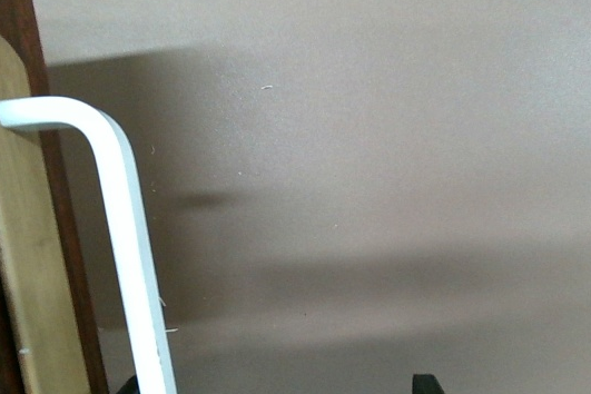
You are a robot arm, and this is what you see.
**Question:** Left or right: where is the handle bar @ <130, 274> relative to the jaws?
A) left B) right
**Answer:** A

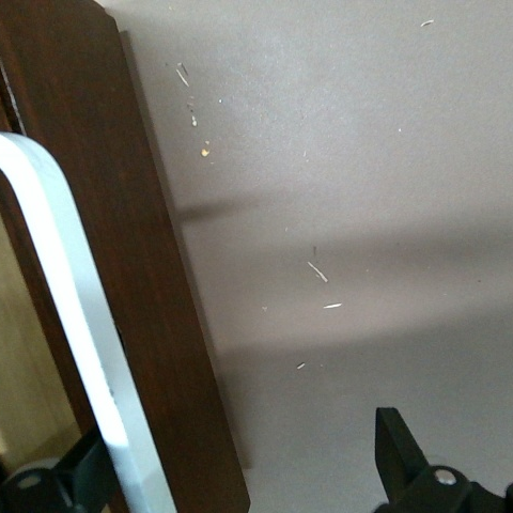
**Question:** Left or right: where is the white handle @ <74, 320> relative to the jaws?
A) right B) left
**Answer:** B

